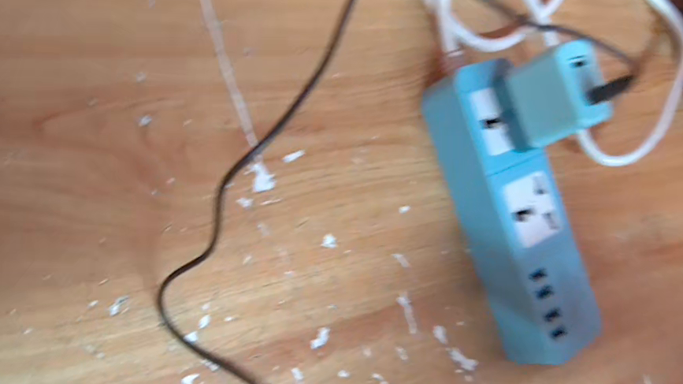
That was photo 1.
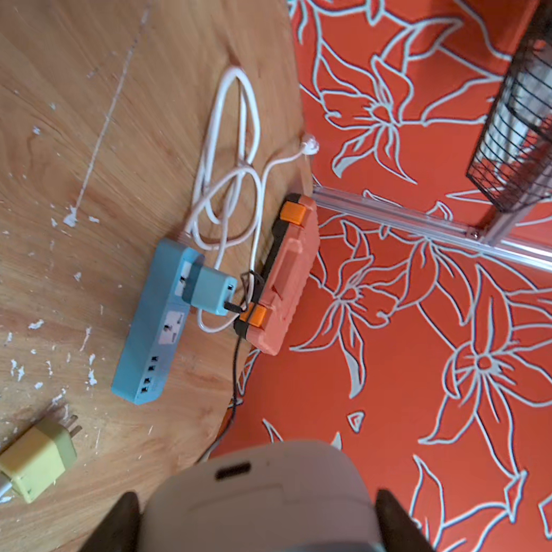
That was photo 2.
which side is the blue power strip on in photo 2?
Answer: left
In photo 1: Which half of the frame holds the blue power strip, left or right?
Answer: right
